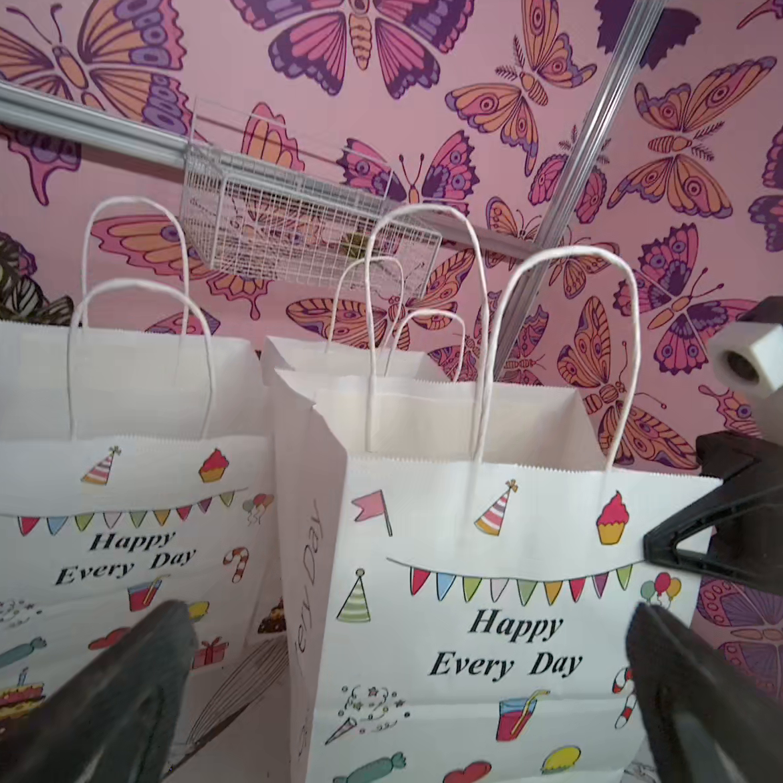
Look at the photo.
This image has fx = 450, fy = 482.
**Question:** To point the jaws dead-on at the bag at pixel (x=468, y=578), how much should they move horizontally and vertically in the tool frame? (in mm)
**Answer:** It's 27 mm to the right and 100 mm down in the gripper's frame.

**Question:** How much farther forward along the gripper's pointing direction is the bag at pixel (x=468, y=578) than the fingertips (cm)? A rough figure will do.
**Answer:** Close to 10 cm.

